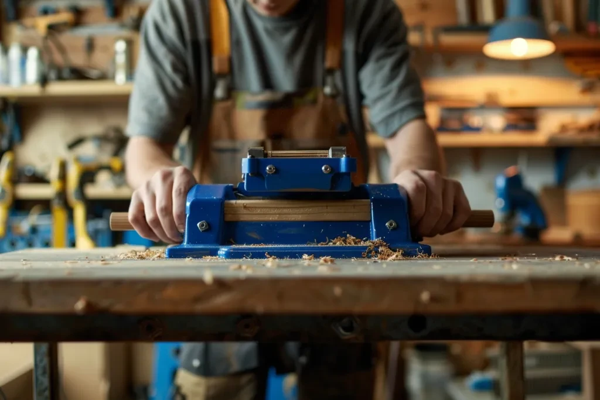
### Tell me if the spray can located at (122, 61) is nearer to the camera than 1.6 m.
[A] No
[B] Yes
[A]

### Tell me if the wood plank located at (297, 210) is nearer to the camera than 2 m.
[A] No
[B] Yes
[B]

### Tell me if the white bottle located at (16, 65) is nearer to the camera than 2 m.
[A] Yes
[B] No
[B]

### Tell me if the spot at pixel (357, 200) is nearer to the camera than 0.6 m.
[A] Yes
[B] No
[B]

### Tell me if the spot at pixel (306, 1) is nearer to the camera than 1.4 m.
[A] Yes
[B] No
[B]

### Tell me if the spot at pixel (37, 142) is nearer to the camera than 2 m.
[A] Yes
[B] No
[B]

